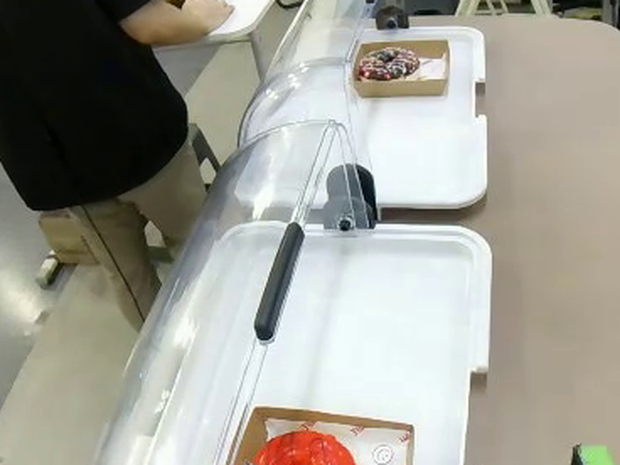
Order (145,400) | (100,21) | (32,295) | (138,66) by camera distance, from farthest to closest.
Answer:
(32,295) → (138,66) → (100,21) → (145,400)

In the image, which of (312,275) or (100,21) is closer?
(312,275)

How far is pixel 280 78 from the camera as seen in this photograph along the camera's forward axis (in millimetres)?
659

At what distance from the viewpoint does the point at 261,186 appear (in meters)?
0.493

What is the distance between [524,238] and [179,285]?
1.291ft

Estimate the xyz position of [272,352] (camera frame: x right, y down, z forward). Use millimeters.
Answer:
(-38, 116, 585)

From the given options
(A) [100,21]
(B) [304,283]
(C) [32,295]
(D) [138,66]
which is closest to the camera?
(B) [304,283]

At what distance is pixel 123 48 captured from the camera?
2.900 ft

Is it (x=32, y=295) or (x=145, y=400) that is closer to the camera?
(x=145, y=400)

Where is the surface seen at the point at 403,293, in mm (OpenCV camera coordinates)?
(94, 62, 611)

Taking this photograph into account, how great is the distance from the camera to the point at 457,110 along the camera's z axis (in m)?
0.833

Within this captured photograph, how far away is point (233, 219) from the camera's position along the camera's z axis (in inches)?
18.57

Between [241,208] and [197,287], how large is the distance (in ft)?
0.276

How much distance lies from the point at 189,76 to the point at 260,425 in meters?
2.645

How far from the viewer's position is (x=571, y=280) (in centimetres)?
59.6

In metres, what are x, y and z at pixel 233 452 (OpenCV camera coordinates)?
(-0.068, 0.185, 0.495)

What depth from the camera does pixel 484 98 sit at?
85.8cm

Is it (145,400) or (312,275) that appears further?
(312,275)

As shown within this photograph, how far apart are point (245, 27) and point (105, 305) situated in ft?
3.733

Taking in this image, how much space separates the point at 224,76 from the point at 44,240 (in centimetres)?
113.0

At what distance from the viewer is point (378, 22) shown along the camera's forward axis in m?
0.999

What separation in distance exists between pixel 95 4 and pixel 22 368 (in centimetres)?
144.7

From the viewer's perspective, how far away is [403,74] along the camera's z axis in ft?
2.872
